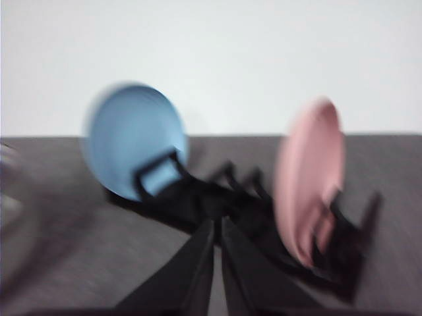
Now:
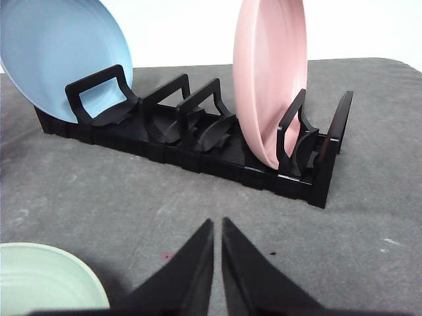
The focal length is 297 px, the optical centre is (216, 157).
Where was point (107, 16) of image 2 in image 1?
[166, 107]
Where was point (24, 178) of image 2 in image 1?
[93, 250]
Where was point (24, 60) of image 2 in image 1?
[101, 150]
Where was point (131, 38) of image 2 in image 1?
[182, 112]
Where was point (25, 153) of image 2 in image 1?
[94, 224]
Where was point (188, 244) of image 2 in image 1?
on the gripper
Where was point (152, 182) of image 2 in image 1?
hidden
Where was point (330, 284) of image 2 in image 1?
out of view
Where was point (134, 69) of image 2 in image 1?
[183, 137]
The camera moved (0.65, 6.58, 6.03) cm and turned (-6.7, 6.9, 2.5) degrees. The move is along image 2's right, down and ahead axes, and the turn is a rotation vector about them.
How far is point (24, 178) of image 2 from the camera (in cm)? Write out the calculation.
Match in image 1: (93, 250)
Lens distortion: small
Without the rotation = (93, 250) rotated by (6.7, -6.9, -2.5) degrees = (57, 223)
Parallax in y = 223 - 178 = 45 px
Pixels from centre = 223 - 157 = 66 px
Depth = (focal length * move down - pixels from centre * move ahead) / parallax = (297 * 6.58 - 66 * 6.03) / 45 = (1954.26 - 397.98) / 45 = 1556.28 / 45 = 34.6 cm
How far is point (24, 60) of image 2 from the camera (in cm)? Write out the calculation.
Match in image 1: (101, 150)
Lens distortion: small
Without the rotation = (101, 150) rotated by (6.7, -6.9, -2.5) degrees = (55, 120)
Parallax in y = 120 - 60 = 60 px
Pixels from centre = 120 - 157 = -37 px
Depth = (focal length * move down - pixels from centre * move ahead) / parallax = (297 * 6.58 - (-37) * 6.03) / 60 = (1954.26 - (-223.11)) / 60 = 2177.37 / 60 = 36.3 cm
